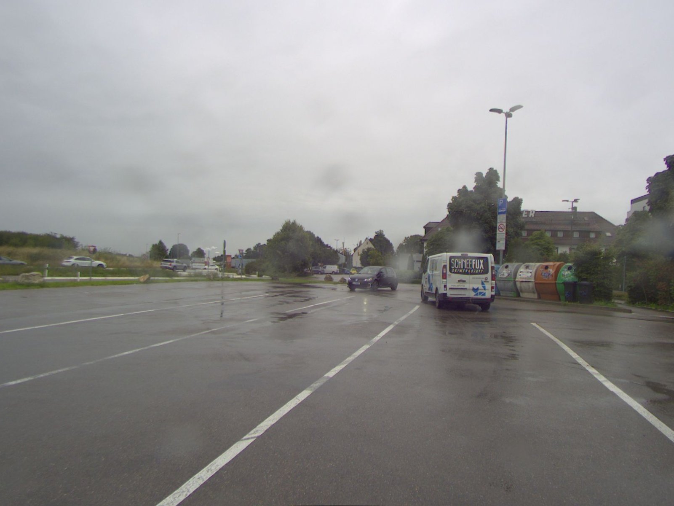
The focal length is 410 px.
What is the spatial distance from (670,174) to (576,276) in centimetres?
647

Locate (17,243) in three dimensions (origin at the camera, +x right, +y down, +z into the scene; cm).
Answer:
(-4760, -133, 6208)

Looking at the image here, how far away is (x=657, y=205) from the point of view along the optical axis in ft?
62.1

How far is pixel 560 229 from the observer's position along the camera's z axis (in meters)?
68.1

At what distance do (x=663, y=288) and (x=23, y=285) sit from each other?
90.9 ft

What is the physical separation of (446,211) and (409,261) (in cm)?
3829

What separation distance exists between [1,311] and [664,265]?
24.4 m

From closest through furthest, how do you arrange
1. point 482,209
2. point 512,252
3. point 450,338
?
1. point 450,338
2. point 512,252
3. point 482,209

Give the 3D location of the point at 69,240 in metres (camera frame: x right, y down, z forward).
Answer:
(-43.72, -1.93, 68.19)

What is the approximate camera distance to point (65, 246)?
67518 mm

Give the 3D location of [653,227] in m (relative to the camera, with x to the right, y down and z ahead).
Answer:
(14.60, -1.14, 19.04)

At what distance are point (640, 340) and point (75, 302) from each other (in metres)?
14.5

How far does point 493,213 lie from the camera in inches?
941

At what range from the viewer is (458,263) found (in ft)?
45.6

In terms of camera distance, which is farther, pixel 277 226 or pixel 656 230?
pixel 277 226

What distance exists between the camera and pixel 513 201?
26.8 meters

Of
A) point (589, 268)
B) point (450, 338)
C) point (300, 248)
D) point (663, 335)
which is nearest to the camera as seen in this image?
point (663, 335)

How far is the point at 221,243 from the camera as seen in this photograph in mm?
30915

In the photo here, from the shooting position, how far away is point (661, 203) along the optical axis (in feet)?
59.7

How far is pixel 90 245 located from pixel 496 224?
1153 inches

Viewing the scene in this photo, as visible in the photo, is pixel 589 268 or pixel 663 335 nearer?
pixel 663 335

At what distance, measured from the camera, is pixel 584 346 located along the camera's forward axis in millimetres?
17622

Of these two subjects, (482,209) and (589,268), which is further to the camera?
(482,209)
